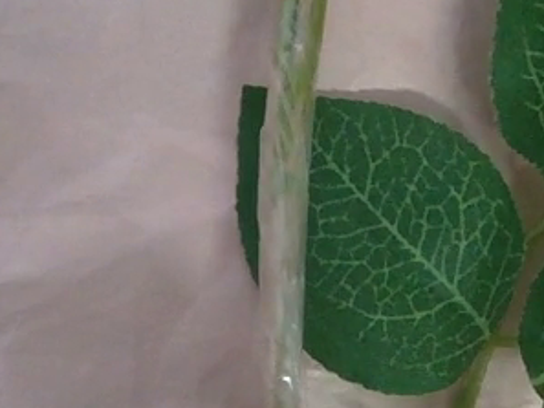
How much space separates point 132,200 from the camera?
0.088 m

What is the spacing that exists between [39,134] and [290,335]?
36 mm

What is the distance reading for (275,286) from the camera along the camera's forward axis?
92 millimetres

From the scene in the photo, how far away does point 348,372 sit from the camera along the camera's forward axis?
9.3 centimetres

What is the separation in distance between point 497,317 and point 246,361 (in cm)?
3.1

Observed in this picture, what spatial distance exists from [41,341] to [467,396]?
0.176ft

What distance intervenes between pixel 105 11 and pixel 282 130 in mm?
24

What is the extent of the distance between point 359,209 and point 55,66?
3.7 centimetres

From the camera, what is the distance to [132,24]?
0.286ft

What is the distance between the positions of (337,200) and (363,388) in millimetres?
24

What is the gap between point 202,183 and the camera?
0.297 ft

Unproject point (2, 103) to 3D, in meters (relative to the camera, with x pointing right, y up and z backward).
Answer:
(-0.028, 0.011, -0.084)

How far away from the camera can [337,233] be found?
92mm

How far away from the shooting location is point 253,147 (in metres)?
0.092

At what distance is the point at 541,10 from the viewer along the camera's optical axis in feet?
0.308

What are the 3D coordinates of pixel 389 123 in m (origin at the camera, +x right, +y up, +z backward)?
(0.014, 0.009, -0.094)

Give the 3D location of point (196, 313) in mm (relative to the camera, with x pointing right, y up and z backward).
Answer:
(-9, -13, -91)

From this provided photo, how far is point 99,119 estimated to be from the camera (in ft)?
0.285
